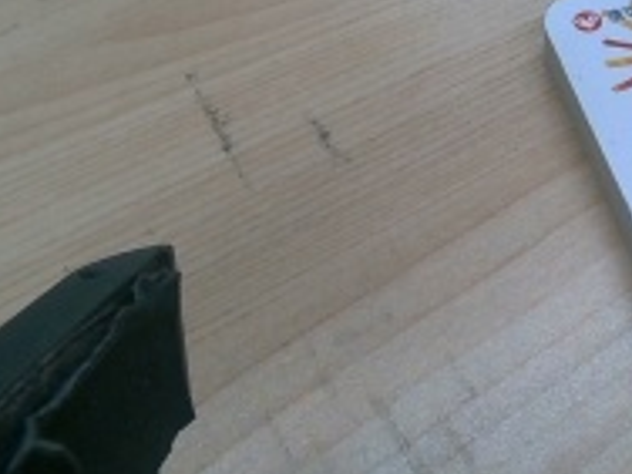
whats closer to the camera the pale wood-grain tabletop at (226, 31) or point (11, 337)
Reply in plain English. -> In the depth comparison of the pale wood-grain tabletop at (226, 31) and point (11, 337), the closer one is point (11, 337).
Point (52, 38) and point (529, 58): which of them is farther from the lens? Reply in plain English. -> When point (52, 38) and point (529, 58) are compared by camera distance, the farther is point (52, 38).
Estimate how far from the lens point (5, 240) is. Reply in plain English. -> Point (5, 240) is at a depth of 0.177 m.
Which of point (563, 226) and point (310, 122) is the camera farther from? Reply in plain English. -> Measured from the camera, the farther of point (563, 226) and point (310, 122) is point (310, 122).
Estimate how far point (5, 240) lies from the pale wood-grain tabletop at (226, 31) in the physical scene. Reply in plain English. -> Point (5, 240) lies at a distance from the pale wood-grain tabletop at (226, 31) of about 0.075 m.
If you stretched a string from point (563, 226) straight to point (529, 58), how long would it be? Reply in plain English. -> Going straight from point (563, 226) to point (529, 58) covers 0.049 m.
